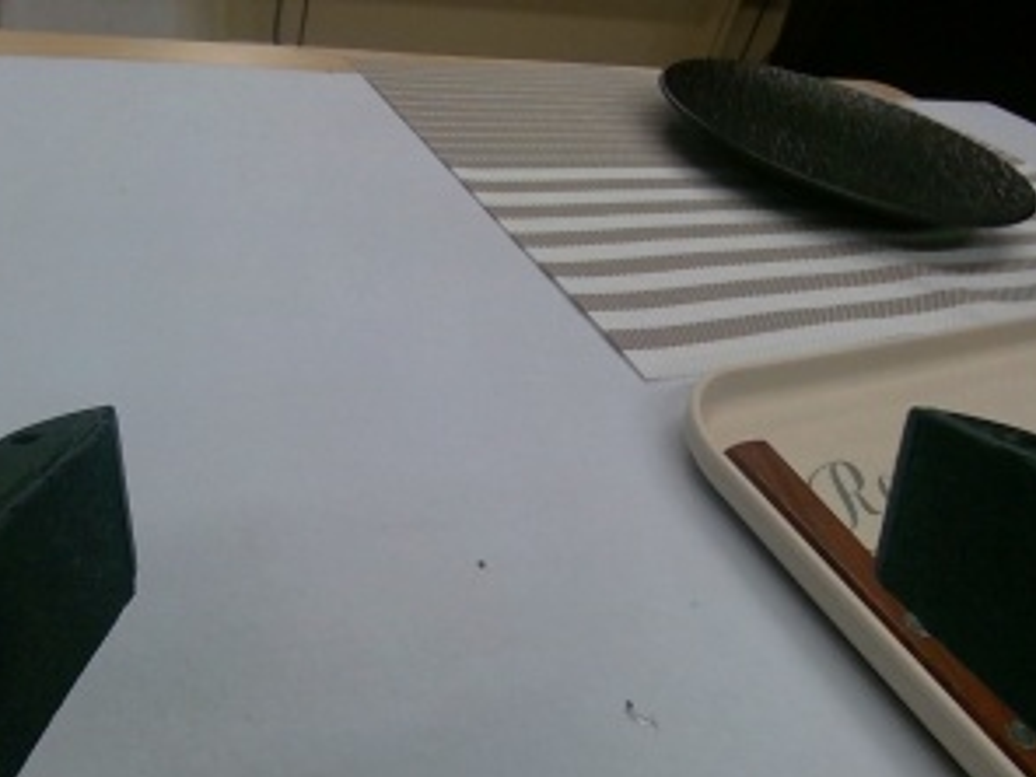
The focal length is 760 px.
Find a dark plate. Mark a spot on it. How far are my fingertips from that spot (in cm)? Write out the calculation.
Where the fingertips would meet: pixel (491, 433), depth ≈ 11.2 cm
Dark plate: pixel (824, 131), depth ≈ 46.1 cm
Ahead = object depth - fingertip depth = 46.1 - 11.2 = 34.9 cm
Right of the fingertips ≈ 23.5 cm
Down from the fingertips ≈ -17.9 cm
Straight-line distance = sqrt(ahead^2 + right^2 + down^2) = sqrt(34.9^2 + 23.5^2 + (-17.9)^2) = 45.7 cm
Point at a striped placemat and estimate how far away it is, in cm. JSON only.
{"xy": [719, 271], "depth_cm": 32.0}
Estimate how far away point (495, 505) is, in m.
0.20
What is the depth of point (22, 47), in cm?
40.3
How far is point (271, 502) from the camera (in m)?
0.19
